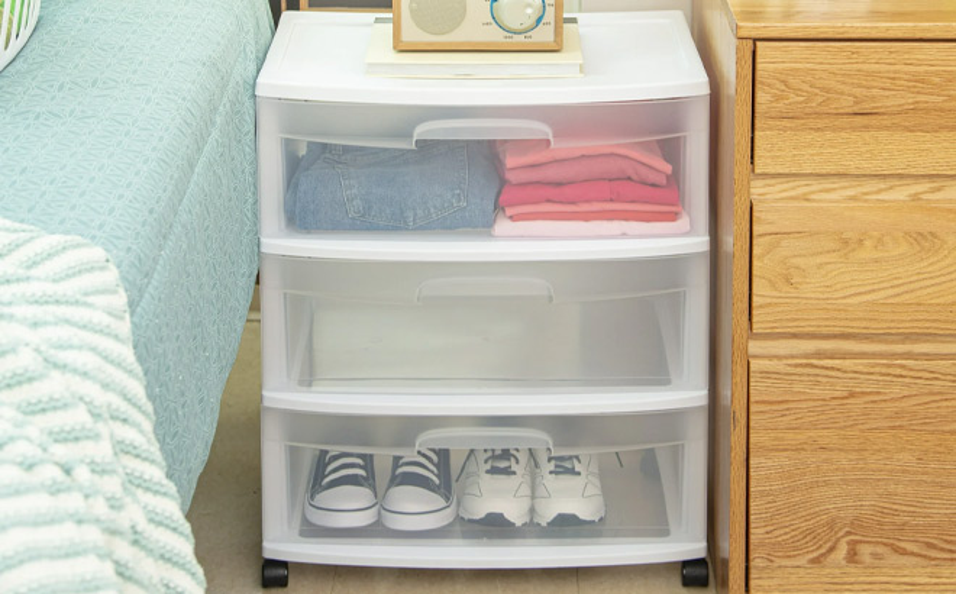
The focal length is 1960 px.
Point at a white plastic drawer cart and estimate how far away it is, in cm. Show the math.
Location: (483, 303)
Edge pixels: (465, 81), (504, 564)
Size in the image = sqrt((504 - 465)^2 + (564 - 81)^2) = 485 px
Real size ≈ 60.5 cm
Distance from the camera = focal length * real size / size in the image = 1960 * 60.5 / 485 = 244.5 cm
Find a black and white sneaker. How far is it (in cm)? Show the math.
Location: (419, 491)
Edge pixels: (401, 529), (441, 449)
Size in the image = sqrt((441 - 401)^2 + (529 - 449)^2) = 89 px
Real size ≈ 11.4 cm
Distance from the camera = focal length * real size / size in the image = 1960 * 11.4 / 89 = 251.1 cm
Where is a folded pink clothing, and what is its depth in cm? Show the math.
Location: (584, 228)
Edge pixels: (491, 228), (690, 228)
Size in the image = 690 - 491 = 199 px
Real size ≈ 24.2 cm
Distance from the camera = focal length * real size / size in the image = 1960 * 24.2 / 199 = 238.4 cm
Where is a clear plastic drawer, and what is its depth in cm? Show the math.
Location: (480, 171)
Edge pixels: (262, 176), (706, 167)
Size in the image = sqrt((706 - 262)^2 + (176 - 167)^2) = 444 px
Real size ≈ 54.2 cm
Distance from the camera = focal length * real size / size in the image = 1960 * 54.2 / 444 = 239.3 cm
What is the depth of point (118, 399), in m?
1.678
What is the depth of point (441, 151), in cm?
241.1
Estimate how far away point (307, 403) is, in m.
2.437
